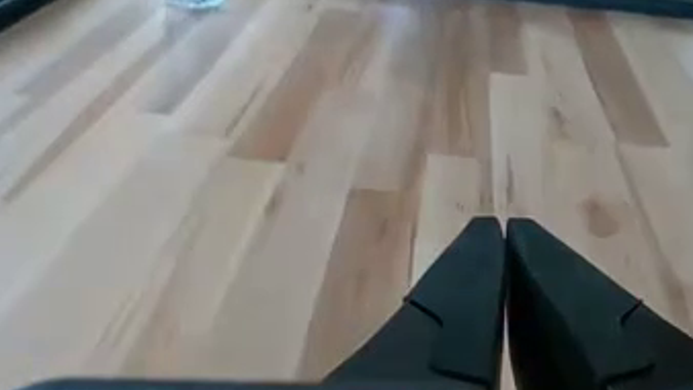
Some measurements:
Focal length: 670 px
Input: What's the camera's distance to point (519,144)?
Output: 0.454 meters
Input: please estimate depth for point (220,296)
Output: 0.335 meters
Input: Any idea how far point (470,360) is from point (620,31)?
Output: 0.669 meters
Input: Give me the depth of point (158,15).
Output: 0.634 meters
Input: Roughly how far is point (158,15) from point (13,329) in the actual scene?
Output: 0.388 meters
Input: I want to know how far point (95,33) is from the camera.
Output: 0.591 meters
